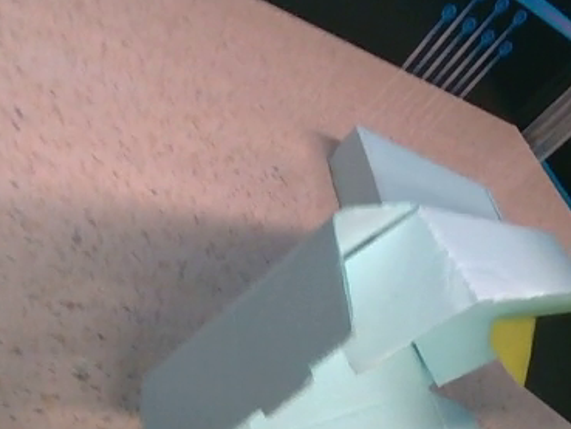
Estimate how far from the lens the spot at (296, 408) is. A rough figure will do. 27 centimeters.
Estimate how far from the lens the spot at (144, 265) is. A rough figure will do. 31 centimeters.
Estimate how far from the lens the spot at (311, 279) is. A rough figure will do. 18 centimeters.
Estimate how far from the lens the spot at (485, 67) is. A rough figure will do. 76 centimeters.
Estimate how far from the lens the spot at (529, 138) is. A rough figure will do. 87 centimeters.
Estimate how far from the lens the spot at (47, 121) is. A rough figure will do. 34 centimeters.
